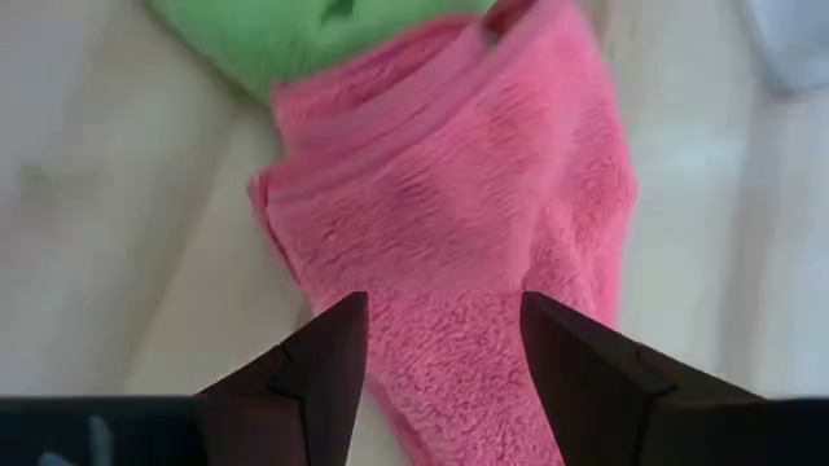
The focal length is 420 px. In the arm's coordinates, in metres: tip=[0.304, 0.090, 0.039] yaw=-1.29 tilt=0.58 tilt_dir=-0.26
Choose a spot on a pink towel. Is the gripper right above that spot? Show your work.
Pink towel: at (433, 114)
Going straight down, the gripper lands at: (419, 304)
Offset right in the image: about -0.004 m
Offset up in the image: about 0.052 m
Image right, in the arm's axes = (cos(yaw), sin(yaw)) = (cos(-1.29), sin(-1.29)) = (0.277, -0.961)
Image up, in the arm's axes = (-sin(yaw), cos(yaw)) = (0.961, 0.277)
Move = offset right * image right + offset up * image up = -0.004 * (0.277, -0.961) + 0.052 * (0.961, 0.277) = (0.049, 0.018) m
Target = tip + move = (0.304, 0.090) + (0.049, 0.018) = (0.353, 0.108) m
Distance to move = sqrt(0.049^2 + 0.018^2) = 0.052 m
Lined up (within 0.02 m)? 0.052 >= 0.02, so no
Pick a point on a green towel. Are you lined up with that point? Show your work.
Green towel: at (272, 40)
Going straight down, the gripper lands at: (419, 304)
Offset right in the image: about -0.047 m
Offset up in the image: about 0.080 m
Image right, in the arm's axes = (cos(yaw), sin(yaw)) = (cos(-1.29), sin(-1.29)) = (0.277, -0.961)
Image up, in the arm's axes = (-sin(yaw), cos(yaw)) = (0.961, 0.277)
Move = offset right * image right + offset up * image up = -0.047 * (0.277, -0.961) + 0.080 * (0.961, 0.277) = (0.064, 0.067) m
Target = tip + move = (0.304, 0.090) + (0.064, 0.067) = (0.368, 0.157) m
Distance to move = sqrt(0.064^2 + 0.067^2) = 0.093 m
Lined up (within 0.02 m)? 0.093 >= 0.02, so no
